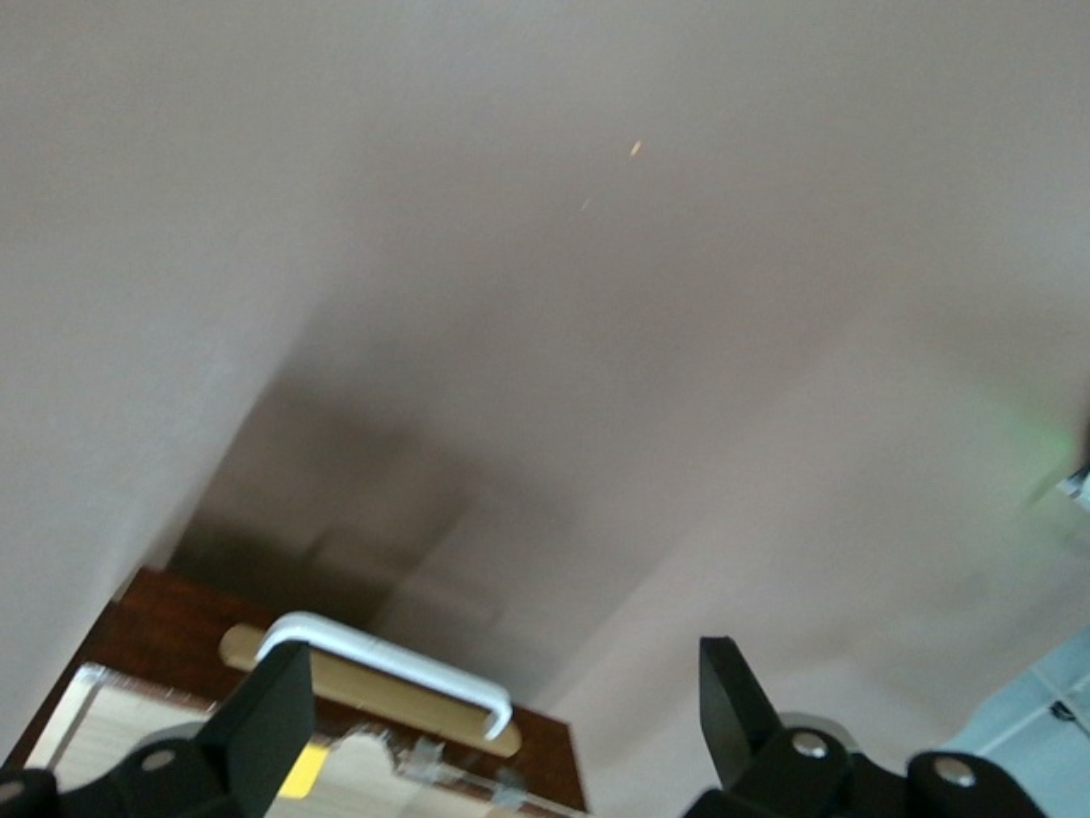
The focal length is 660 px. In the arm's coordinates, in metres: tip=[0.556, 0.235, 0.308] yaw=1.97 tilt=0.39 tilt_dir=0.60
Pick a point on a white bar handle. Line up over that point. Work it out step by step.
White bar handle: at (327, 634)
Going straight down, the gripper lands at: (488, 279)
Gap right in the image ≈ -0.103 m
Gap up in the image ≈ -0.164 m
Image right, in the arm's axes = (cos(yaw), sin(yaw)) = (cos(1.97), sin(1.97)) = (-0.389, 0.921)
Image up, in the arm's axes = (-sin(yaw), cos(yaw)) = (-0.921, -0.389)
Move = gap right × image right + gap up × image up = -0.103 × (-0.389, 0.921) + (-0.164) × (-0.921, -0.389) = (0.191, -0.031) m
Target = tip + move = (0.556, 0.235) + (0.191, -0.031) = (0.747, 0.204) m
Distance to move = √(0.191² + (-0.031)²) = 0.193 m
Lined up before the move (within 0.02 m)? 0.193 ≥ 0.02, so no
